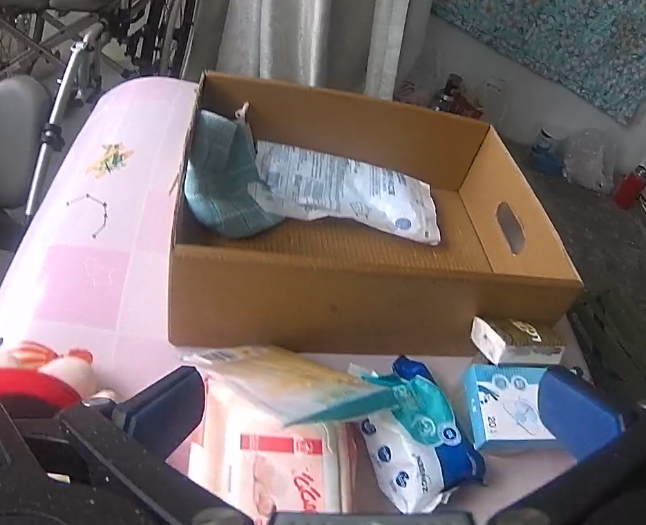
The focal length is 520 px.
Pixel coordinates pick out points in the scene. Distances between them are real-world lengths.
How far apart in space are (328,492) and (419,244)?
0.354 meters

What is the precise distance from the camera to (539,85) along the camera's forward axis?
1.771m

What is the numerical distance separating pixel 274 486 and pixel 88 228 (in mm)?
336

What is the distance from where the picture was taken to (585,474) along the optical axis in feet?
0.214

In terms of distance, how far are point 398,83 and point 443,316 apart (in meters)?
0.797

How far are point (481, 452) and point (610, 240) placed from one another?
5.073 feet

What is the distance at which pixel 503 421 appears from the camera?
0.381m

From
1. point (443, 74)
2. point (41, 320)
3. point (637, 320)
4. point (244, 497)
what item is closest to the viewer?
point (244, 497)

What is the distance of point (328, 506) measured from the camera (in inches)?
12.64

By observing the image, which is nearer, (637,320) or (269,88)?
(269,88)

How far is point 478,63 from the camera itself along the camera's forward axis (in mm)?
1714

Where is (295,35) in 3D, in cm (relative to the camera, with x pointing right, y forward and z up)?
(-6.4, 99.2, 46.6)

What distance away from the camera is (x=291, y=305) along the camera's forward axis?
415 millimetres

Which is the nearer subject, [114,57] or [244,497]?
[244,497]

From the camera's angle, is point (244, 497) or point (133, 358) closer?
point (244, 497)

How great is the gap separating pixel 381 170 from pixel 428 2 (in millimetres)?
580

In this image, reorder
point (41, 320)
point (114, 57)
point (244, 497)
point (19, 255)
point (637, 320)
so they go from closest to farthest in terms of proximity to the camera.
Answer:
1. point (244, 497)
2. point (41, 320)
3. point (19, 255)
4. point (637, 320)
5. point (114, 57)

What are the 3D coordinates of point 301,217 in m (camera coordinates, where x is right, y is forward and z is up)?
(-0.024, 0.567, 0.049)

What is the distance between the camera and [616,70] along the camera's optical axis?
5.544 ft

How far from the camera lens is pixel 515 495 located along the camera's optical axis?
0.410 metres

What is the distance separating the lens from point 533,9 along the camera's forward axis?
60.46 inches

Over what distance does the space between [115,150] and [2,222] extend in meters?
0.265

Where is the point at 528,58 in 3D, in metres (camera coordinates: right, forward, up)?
(0.743, 1.681, 0.753)
